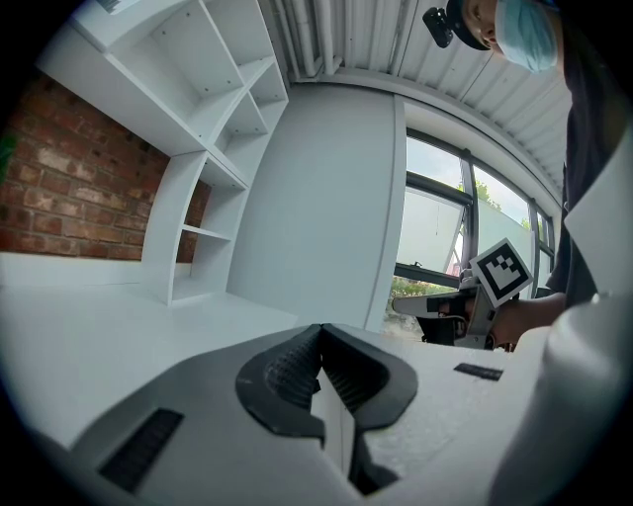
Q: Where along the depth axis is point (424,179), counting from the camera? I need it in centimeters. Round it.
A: 115 centimetres.
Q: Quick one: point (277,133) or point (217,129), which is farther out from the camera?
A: Point (277,133).
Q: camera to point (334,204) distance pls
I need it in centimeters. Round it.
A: 94 centimetres.
